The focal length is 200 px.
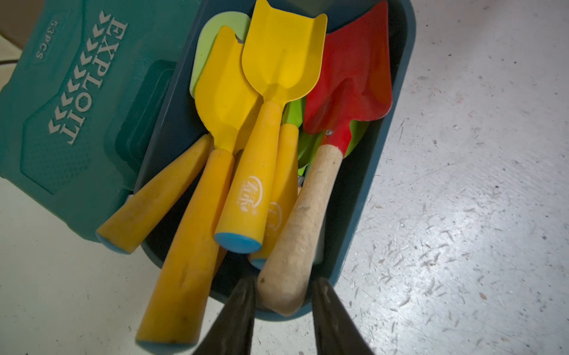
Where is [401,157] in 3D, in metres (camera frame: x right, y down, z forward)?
(0.113, -0.017, 0.192)

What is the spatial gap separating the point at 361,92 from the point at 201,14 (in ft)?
0.463

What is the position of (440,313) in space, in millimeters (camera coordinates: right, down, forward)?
(139, 114, 176)

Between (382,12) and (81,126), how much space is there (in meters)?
0.270

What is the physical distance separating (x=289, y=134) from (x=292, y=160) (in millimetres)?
22

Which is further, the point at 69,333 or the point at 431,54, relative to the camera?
the point at 69,333

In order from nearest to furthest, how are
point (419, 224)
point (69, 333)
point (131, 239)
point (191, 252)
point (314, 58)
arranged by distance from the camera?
1. point (191, 252)
2. point (131, 239)
3. point (314, 58)
4. point (419, 224)
5. point (69, 333)

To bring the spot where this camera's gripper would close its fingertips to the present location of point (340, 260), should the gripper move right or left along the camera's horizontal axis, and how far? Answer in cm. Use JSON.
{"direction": "right", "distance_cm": 3.6}

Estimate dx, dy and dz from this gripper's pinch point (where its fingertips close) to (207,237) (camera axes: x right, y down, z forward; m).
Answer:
(-0.041, -0.021, 0.009)

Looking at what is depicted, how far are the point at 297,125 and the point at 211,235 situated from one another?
98mm

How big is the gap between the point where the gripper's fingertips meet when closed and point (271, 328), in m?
0.136

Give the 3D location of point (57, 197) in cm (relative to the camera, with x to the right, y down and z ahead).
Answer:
(-20.7, 1.8, 18.1)

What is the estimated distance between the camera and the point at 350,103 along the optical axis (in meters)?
0.139

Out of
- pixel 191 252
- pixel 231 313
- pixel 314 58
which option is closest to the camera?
pixel 231 313

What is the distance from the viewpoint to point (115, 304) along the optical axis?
8.78 inches

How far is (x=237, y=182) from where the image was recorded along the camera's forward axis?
112 mm

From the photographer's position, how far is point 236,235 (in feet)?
0.316

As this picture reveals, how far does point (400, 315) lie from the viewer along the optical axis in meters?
0.180

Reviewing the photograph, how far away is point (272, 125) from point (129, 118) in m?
0.143

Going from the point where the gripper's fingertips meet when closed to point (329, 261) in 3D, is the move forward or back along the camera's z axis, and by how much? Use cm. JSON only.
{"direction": "forward", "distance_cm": 4.1}

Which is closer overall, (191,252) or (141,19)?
(191,252)

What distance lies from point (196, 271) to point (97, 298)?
0.769 feet

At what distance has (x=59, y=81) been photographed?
0.190 meters

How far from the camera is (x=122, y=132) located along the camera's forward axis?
0.184 m

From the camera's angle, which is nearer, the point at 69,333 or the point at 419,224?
the point at 419,224

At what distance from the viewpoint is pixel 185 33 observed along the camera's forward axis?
174mm

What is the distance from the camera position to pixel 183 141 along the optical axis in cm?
17.7
